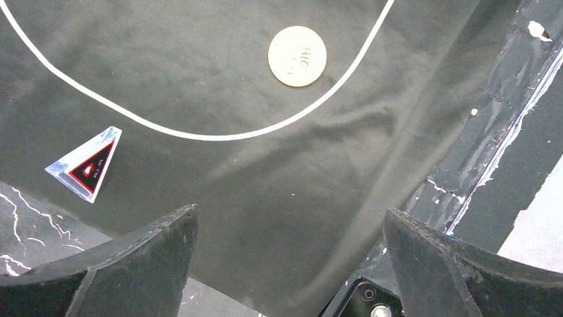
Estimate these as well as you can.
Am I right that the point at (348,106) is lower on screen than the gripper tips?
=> No
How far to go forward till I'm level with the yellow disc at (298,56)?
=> Roughly 171 millimetres
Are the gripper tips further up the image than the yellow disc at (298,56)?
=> No
